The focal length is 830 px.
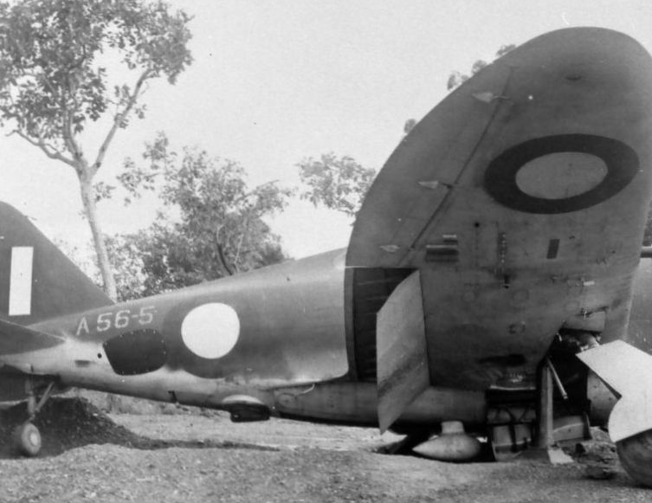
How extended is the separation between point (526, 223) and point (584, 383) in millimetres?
1859

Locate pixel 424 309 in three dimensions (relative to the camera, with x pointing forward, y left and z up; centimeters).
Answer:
(585, -70, -41)

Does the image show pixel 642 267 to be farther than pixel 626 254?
Yes

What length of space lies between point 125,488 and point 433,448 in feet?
8.38

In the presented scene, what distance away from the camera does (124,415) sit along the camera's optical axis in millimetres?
13719

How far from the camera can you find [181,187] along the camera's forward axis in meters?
22.0

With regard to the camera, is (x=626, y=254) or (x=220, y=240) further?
(x=220, y=240)

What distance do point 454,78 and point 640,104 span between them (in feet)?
55.6

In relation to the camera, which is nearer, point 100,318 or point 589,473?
point 589,473

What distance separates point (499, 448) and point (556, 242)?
1.96 metres

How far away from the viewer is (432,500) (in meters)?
4.87

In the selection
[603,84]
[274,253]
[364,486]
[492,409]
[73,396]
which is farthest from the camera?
[274,253]

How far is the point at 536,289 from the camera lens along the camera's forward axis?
571cm

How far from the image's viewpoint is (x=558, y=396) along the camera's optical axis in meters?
6.44

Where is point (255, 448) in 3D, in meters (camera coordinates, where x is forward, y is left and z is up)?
(8.43, 0.70, -1.98)

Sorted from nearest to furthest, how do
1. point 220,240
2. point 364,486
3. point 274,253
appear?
1. point 364,486
2. point 220,240
3. point 274,253

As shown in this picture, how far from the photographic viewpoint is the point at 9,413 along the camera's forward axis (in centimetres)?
880

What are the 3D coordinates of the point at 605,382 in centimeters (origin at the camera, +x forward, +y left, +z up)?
(551, -189, -88)

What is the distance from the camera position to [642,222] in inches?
206

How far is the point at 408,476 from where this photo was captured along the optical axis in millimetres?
5407

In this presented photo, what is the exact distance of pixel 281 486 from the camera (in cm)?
507

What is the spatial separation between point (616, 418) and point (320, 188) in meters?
20.4

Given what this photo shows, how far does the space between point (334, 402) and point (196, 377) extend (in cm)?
139
